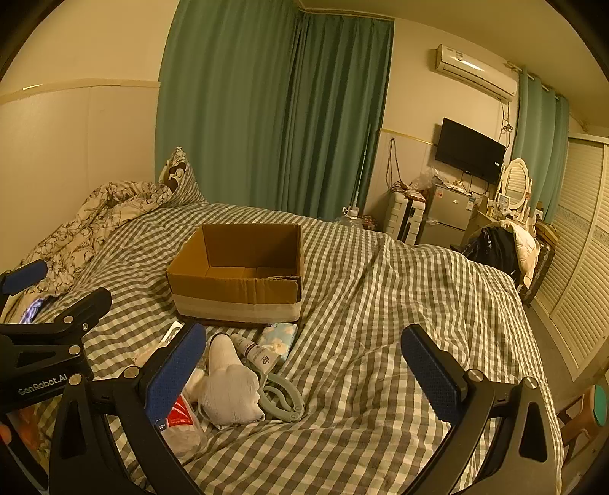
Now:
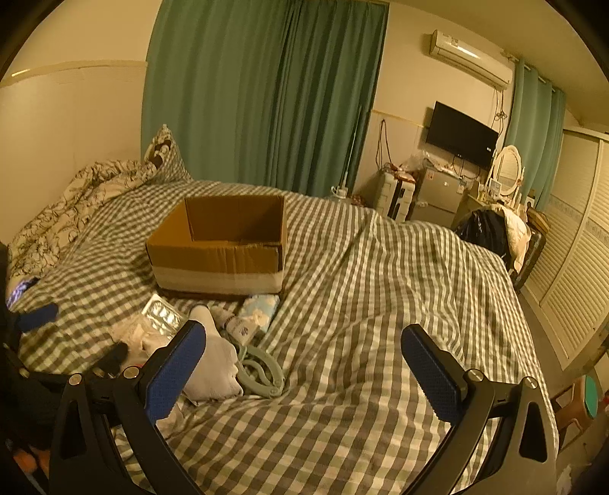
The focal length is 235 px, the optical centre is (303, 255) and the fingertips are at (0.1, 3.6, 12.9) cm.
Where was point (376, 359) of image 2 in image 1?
[390, 386]
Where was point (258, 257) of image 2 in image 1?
[277, 289]
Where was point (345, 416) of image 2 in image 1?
[362, 439]
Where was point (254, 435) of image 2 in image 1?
[278, 457]
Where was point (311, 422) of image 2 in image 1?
[331, 444]
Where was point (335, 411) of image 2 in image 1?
[353, 434]
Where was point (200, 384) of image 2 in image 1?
[223, 408]
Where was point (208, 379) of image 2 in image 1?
[230, 404]
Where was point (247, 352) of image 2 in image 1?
[268, 379]
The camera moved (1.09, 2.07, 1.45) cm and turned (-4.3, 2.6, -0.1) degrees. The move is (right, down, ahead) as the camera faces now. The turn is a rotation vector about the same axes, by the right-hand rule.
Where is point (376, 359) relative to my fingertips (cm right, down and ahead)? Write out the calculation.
Same point in image 1: (390, 386)
Lens distortion: too large to triangulate
Estimated depth ~ 21.9 cm
Right of the camera ~ 7.6 cm
Down from the camera ~ 10.8 cm
From the fingertips = (right, down, depth) - fingertips = (7.6, 10.8, 21.9) - (0.1, 3.6, 12.9) = (7.5, 7.2, 9.0) cm
Between the fingers? no
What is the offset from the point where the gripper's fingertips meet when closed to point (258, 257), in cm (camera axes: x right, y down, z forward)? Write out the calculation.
Same point in image 1: (277, 289)
Lens distortion: small
With the camera's turn undone = (277, 289) rotated by (4.3, -2.6, 0.1) degrees = (266, 271)
Disparity in y = 271 - 257 = 14 px
Pixels from centre = 271 - 255 = 16 px
Depth = (focal length * move down - pixels from centre * move ahead) / disparity = (235 * 2.07 - 16 * 1.45) / 14 = (486.45 - 23.2) / 14 = 463.25 / 14 = 33.1 cm
Right of the camera ~ -6.5 cm
Down from the camera ~ 0.3 cm
From the fingertips = (right, down, depth) - fingertips = (-6.5, 0.3, 33.1) - (0.1, 3.6, 12.9) = (-6.6, -3.3, 20.2) cm
Between the fingers? no
